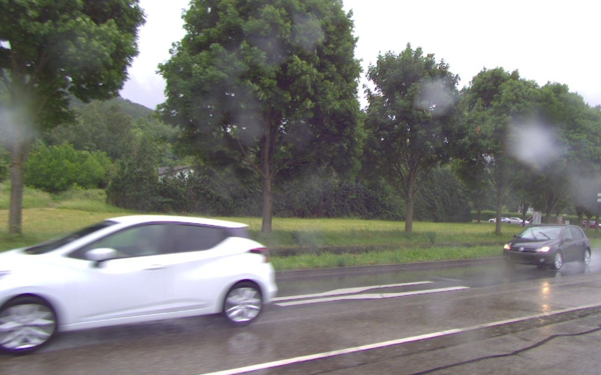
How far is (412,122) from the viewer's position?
73.8ft

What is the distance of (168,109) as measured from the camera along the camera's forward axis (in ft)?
64.2

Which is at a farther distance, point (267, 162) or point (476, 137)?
point (476, 137)

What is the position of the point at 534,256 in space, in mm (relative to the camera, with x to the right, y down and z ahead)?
(8024, 2267, 15163)

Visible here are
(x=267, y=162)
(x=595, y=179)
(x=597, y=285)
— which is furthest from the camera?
(x=595, y=179)

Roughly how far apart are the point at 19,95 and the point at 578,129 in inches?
1403

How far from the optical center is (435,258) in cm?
1559

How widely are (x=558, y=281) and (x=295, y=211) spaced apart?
46892mm

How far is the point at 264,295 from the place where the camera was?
625 centimetres

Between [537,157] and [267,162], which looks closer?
[267,162]

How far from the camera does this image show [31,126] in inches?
588

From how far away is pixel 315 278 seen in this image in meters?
6.77

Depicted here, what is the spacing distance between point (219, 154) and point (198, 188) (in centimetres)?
2802

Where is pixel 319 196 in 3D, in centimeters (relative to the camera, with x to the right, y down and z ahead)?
(257, 121, 6181)

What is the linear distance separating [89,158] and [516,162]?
5173 centimetres

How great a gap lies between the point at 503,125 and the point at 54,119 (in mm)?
24575

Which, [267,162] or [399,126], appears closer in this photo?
[267,162]

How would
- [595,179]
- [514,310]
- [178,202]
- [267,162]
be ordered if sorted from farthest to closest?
[178,202]
[595,179]
[267,162]
[514,310]

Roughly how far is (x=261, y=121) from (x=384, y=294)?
1335cm

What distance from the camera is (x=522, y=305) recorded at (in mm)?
8184

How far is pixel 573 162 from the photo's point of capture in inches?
1311

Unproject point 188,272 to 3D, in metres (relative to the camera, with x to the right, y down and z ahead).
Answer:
(-1.41, 1.03, 5.71)

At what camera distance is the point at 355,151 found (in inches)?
836
